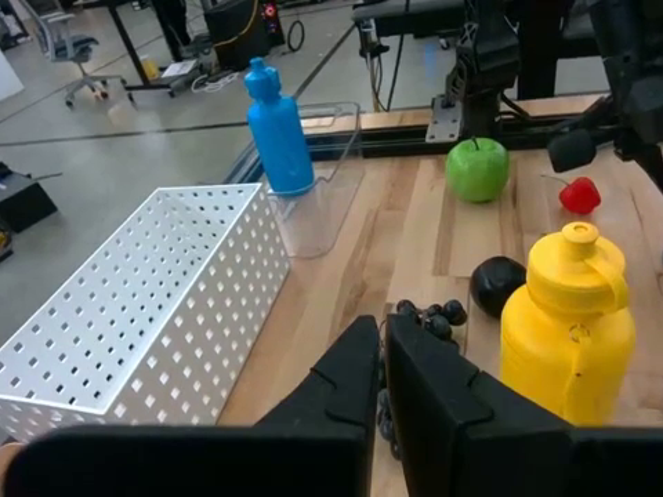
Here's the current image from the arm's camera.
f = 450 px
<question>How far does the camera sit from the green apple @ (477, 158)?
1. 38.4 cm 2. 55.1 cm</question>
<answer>2.</answer>
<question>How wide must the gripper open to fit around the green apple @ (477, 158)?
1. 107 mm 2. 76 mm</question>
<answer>2.</answer>
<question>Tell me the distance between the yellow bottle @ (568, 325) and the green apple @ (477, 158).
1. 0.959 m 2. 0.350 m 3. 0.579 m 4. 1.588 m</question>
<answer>2.</answer>
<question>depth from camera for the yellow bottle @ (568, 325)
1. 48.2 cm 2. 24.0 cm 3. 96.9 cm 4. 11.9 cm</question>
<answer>2.</answer>
